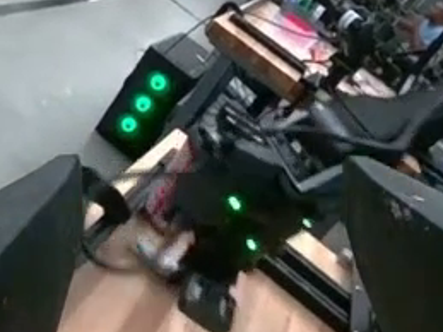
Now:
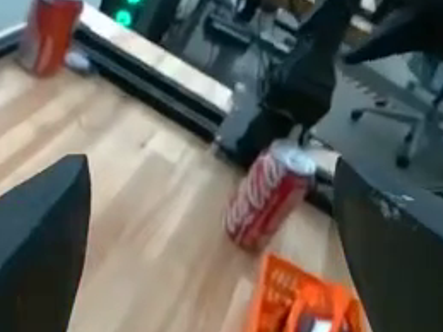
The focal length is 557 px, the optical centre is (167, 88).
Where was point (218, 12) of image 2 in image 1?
[232, 107]
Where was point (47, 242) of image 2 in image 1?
on the gripper
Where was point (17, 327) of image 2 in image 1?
on the gripper
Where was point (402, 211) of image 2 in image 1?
on the gripper
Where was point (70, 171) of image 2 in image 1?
on the gripper
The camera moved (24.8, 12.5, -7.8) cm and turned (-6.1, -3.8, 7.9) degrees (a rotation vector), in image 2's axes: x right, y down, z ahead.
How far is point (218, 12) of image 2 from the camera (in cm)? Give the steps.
In image 1: (232, 107)
Lens distortion: small
Corrected for the turn = (232, 107) rotated by (6.1, 3.8, -7.9) degrees = (268, 36)
Parallax in x = 268 - 218 = 50 px
Pixels from centre = 268 - 167 = 101 px
Depth = (focal length × move right - pixels from centre × move ahead) / parallax = (557 × 24.8 - 101 × (-7.8)) / 50 = (13813.6 - (-787.8)) / 50 = 14601.4 / 50 = 292.0 cm
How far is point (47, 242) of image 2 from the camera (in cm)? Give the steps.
In image 1: it moves with the camera, so can't triangulate
Estimated depth ≈ 7.7 cm
